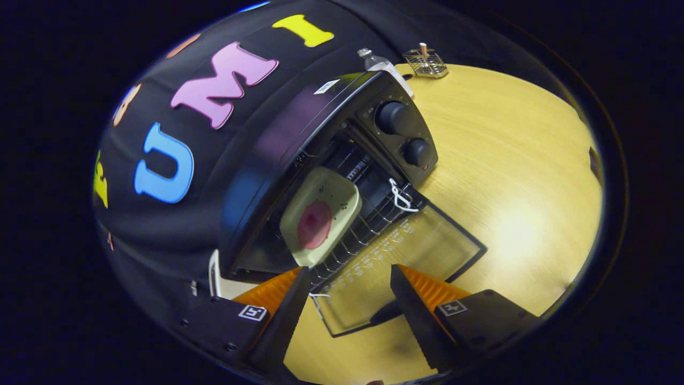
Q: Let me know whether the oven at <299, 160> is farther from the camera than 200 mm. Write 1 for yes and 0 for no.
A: 0
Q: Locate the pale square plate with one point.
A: <320, 216>
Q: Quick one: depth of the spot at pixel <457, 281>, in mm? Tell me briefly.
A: About 172 mm.
